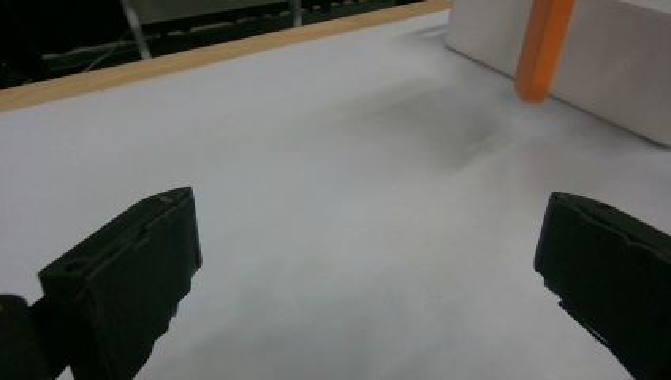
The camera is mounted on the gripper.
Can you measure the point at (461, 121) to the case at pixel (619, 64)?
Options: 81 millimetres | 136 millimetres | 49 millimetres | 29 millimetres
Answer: 136 millimetres
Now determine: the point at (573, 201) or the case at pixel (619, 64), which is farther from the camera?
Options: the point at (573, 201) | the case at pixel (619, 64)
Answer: the case at pixel (619, 64)
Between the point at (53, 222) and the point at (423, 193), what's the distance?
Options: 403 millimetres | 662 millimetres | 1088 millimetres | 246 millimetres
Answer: 246 millimetres
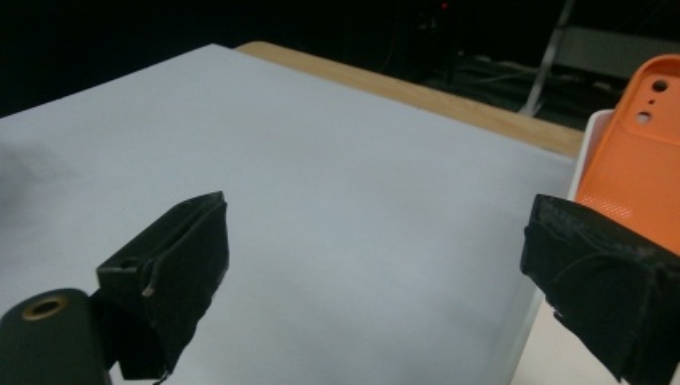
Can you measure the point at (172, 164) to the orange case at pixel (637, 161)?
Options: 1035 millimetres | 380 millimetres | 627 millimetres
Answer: 380 millimetres
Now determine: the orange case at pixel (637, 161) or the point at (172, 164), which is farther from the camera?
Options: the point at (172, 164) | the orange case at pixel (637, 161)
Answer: the point at (172, 164)
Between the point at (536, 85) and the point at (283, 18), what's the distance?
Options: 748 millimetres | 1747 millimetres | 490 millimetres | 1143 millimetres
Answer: 1143 millimetres
